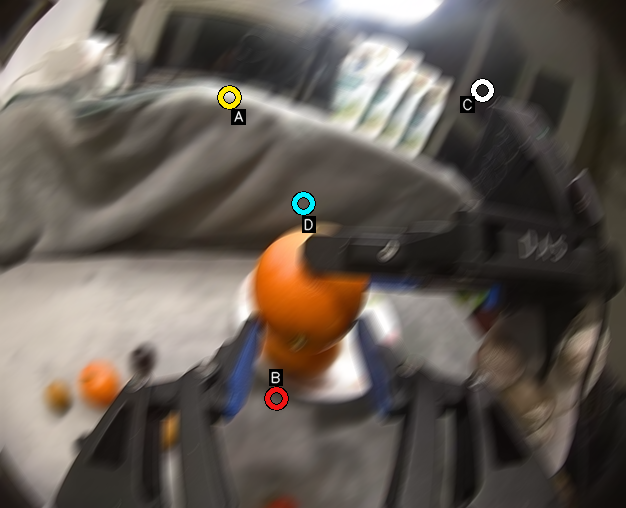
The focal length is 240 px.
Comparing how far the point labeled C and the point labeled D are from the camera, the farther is the point labeled C.
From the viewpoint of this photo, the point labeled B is 18.6 centimetres away.
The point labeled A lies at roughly 19.4 centimetres from the camera.
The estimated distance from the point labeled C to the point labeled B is 187.8 centimetres.
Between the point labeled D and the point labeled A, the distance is 15.6 centimetres.
